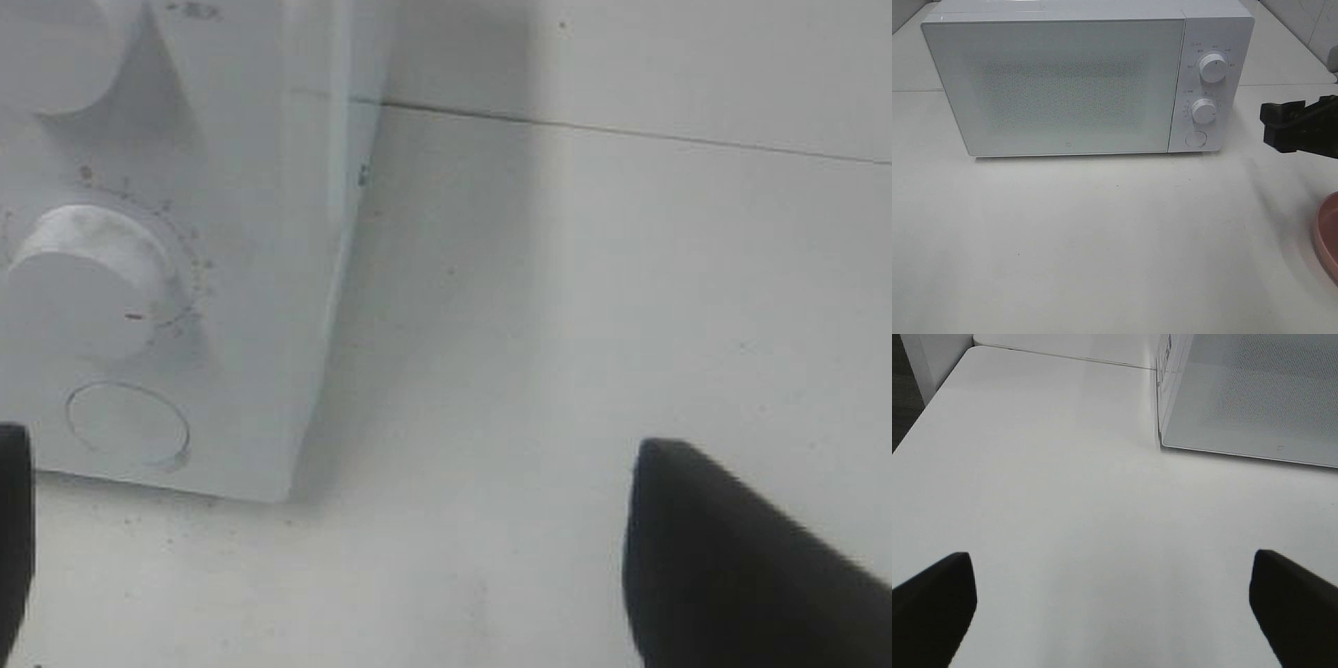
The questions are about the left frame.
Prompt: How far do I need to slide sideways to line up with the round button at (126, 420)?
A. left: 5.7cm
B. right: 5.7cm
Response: A. left: 5.7cm

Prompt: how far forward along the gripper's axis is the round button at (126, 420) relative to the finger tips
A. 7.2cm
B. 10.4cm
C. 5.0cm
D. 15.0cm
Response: D. 15.0cm

